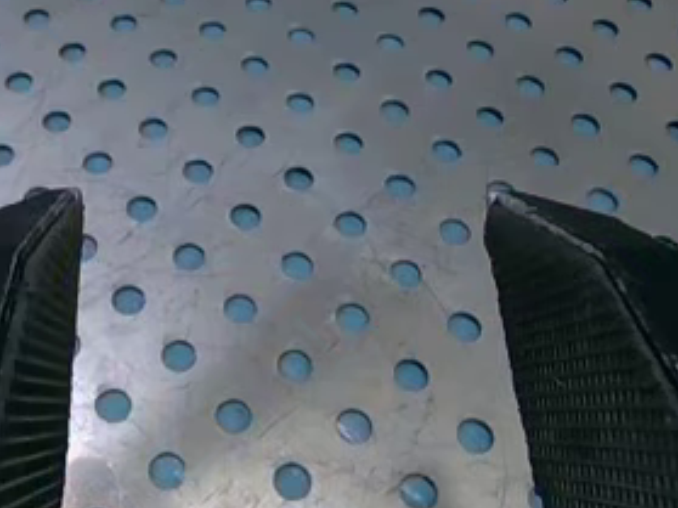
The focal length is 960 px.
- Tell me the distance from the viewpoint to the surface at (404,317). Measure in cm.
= 19.1
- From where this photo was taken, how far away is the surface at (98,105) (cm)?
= 20.6
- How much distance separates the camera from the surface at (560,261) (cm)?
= 9.1
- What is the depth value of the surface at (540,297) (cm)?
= 9.6
